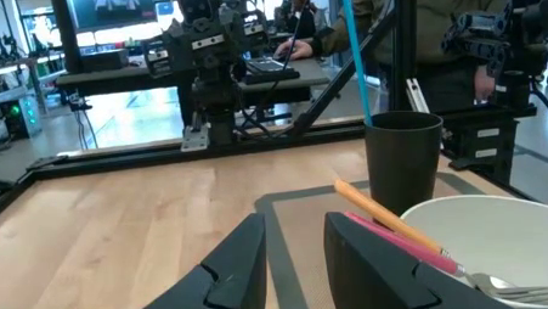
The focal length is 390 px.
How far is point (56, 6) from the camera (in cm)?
106.2
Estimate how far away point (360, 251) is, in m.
0.080
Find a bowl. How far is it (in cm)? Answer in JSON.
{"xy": [514, 239], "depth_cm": 34.2}
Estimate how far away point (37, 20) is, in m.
5.113
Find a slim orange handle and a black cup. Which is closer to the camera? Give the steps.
Slim orange handle: pixel (374, 208), depth: about 30.6 cm
Black cup: pixel (404, 133), depth: about 37.1 cm
Compare the depths: 30.6 < 37.1
Closer to the camera: slim orange handle
